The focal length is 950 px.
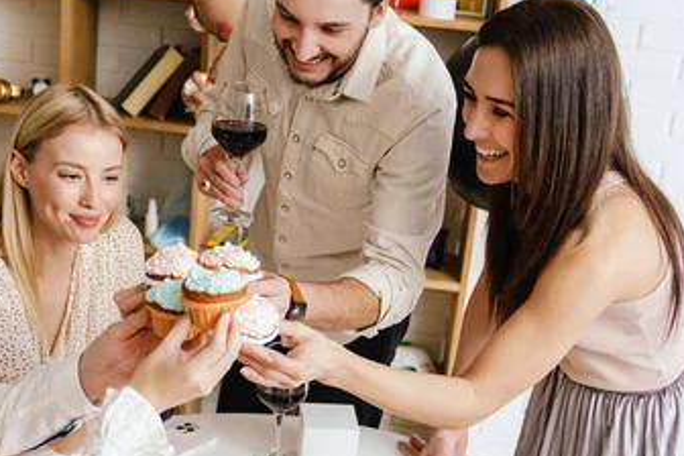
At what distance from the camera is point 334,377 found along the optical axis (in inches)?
70.3

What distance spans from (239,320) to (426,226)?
3.03 ft

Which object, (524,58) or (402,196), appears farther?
(402,196)

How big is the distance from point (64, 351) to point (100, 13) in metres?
1.97

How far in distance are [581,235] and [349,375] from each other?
51cm

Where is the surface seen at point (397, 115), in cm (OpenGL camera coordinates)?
(14, 29, -244)

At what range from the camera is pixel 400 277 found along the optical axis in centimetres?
238

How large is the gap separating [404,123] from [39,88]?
1.93 metres

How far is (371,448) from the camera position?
6.55ft

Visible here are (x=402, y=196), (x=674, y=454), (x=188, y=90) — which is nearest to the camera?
(x=674, y=454)

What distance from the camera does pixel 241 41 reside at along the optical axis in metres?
2.74

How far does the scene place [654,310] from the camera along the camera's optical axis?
6.17 ft

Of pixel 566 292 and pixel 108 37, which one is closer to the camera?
pixel 566 292

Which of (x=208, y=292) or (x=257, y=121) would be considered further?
(x=257, y=121)

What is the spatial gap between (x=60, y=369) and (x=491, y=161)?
37.5 inches

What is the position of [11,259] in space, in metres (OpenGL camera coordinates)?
(-0.78, -0.07, -2.23)

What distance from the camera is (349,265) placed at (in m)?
2.67

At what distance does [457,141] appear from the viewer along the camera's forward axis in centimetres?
260

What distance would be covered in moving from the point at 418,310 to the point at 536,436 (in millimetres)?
1981

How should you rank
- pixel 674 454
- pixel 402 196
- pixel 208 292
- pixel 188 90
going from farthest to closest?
1. pixel 188 90
2. pixel 402 196
3. pixel 674 454
4. pixel 208 292

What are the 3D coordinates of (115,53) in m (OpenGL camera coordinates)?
(-0.93, 0.71, -3.92)

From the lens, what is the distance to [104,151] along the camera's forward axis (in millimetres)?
2307

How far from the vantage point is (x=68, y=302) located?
235 cm
